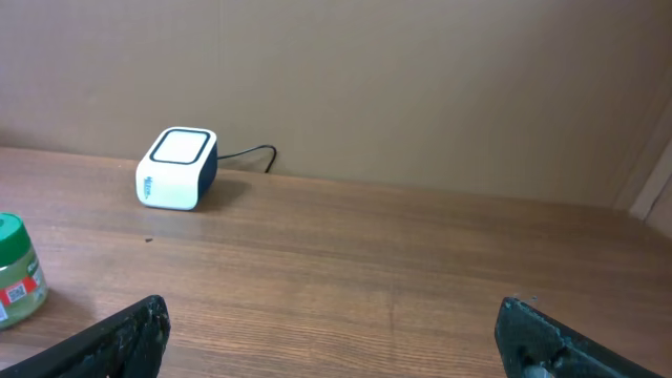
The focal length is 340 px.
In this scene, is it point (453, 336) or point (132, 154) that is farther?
point (132, 154)

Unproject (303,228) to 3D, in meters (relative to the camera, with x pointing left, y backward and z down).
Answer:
(0.040, -0.476, 0.057)

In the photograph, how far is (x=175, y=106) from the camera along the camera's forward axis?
600mm

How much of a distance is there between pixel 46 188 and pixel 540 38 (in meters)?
0.80

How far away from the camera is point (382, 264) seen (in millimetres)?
420

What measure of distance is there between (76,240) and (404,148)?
0.50m

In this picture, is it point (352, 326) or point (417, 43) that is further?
point (417, 43)

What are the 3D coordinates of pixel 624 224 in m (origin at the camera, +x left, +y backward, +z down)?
(-0.508, -0.588, 0.064)

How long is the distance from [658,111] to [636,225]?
194mm

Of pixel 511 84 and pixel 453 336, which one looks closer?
pixel 453 336

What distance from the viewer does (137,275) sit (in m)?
0.36

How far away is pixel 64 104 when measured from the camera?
0.61m

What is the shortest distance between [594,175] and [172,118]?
30.41 inches

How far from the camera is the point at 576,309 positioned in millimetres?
380

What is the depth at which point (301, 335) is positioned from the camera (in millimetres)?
311

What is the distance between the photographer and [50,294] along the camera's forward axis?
1.070 feet

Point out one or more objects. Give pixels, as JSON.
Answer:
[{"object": "thin dark cable", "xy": [274, 153]}]

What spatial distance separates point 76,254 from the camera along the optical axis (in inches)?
15.02
